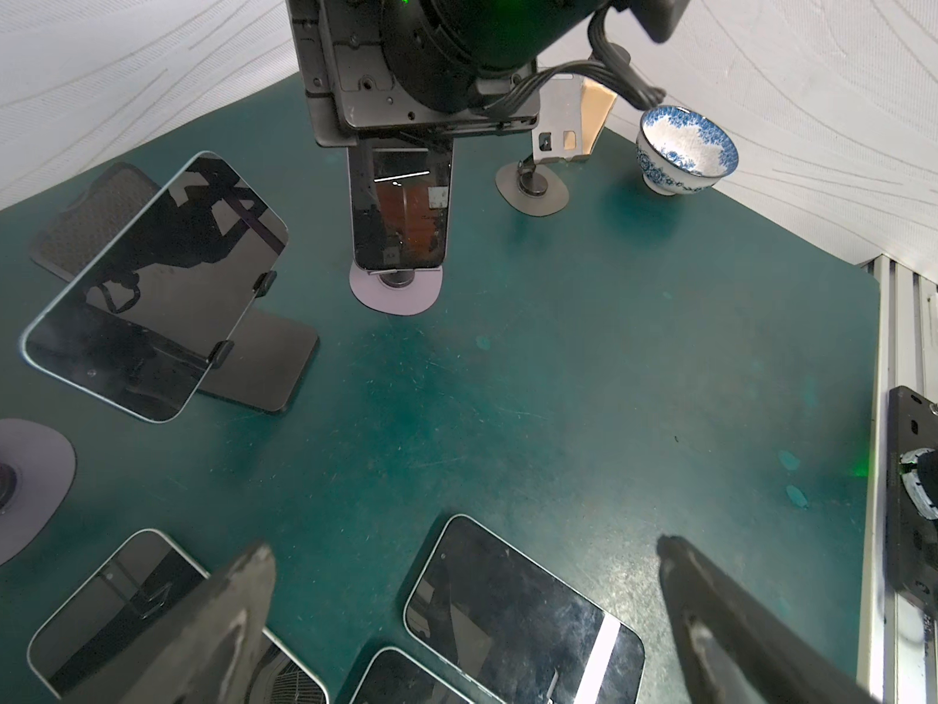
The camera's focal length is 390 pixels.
Query: How big is the sideways gap from the hand to the flat phone at <110, 603>, and which way? Give it in mm. Format: JSON Positive means right.
Result: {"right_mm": -194}
Query: up or down in the cam view to aim at the flat phone at <110, 603>
Format: JSON
Result: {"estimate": "down"}
Query: How much reach is still needed along the approach axis to get level with the flat phone at <110, 603>? Give it in mm. Format: JSON
Result: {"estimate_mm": 74}
